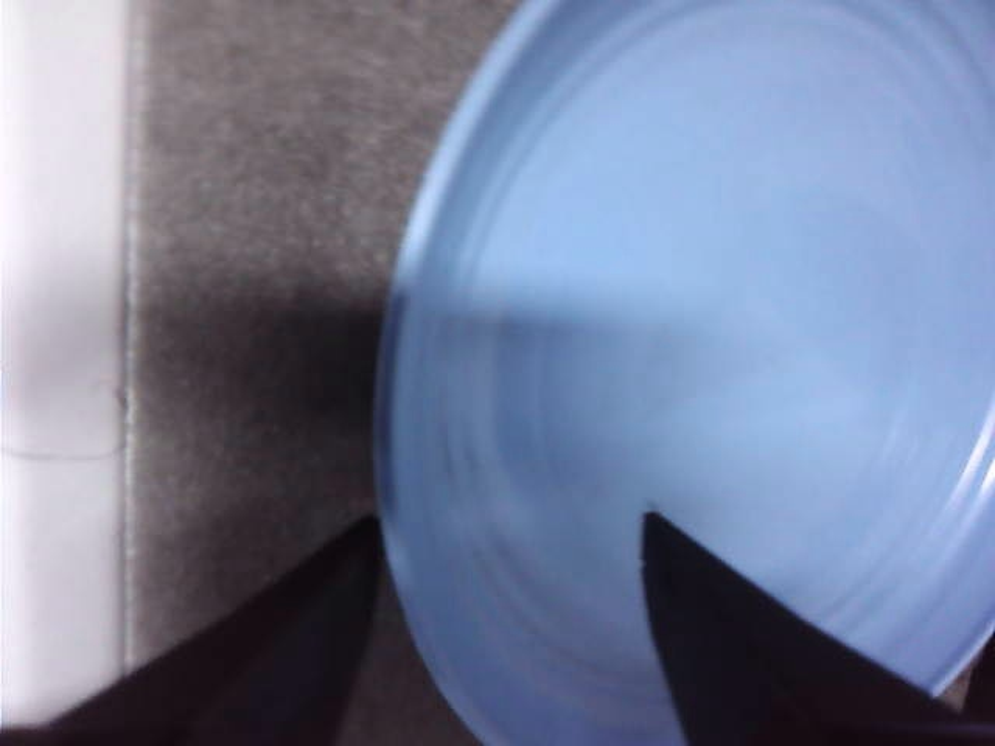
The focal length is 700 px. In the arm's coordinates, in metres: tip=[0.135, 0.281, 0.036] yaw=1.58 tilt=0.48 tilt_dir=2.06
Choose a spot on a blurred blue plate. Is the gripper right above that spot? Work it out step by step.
Blurred blue plate: at (700, 310)
Spot straight below the gripper: (486, 514)
Error right in the image ≈ 0.047 m
Error up in the image ≈ 0.039 m
Image right, in the arm's axes = (cos(yaw), sin(yaw)) = (cos(1.58), sin(1.58)) = (-0.009, 1.000)
Image up, in the arm's axes = (-sin(yaw), cos(yaw)) = (-1.000, -0.009)
Move = error right · image right + error up · image up = 0.047 · (-0.009, 1.000) + 0.039 · (-1.000, -0.009) = (-0.039, 0.047) m
New position = tip + move = (0.135, 0.281) + (-0.039, 0.047) = (0.096, 0.328) m
Length of the move = √((-0.039)² + 0.047²) = 0.061 m
Lined up (within 0.02 m)? 0.061 ≥ 0.02, so no
